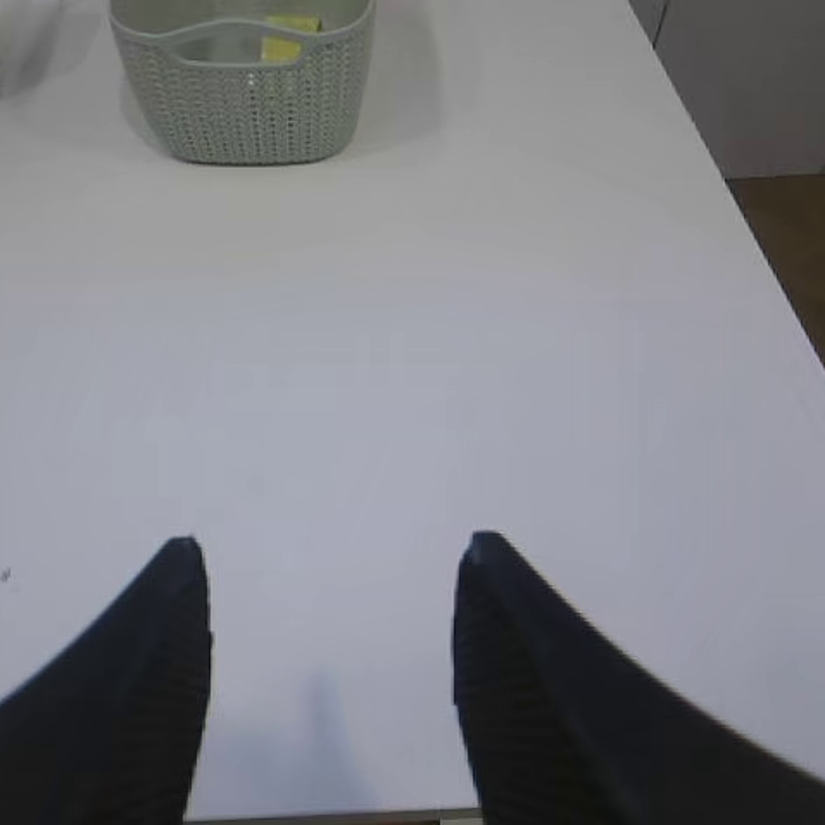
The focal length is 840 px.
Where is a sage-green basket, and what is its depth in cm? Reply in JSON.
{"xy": [223, 104], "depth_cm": 48.6}
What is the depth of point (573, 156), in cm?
53.7
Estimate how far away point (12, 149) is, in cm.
54.4
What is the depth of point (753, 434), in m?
0.402
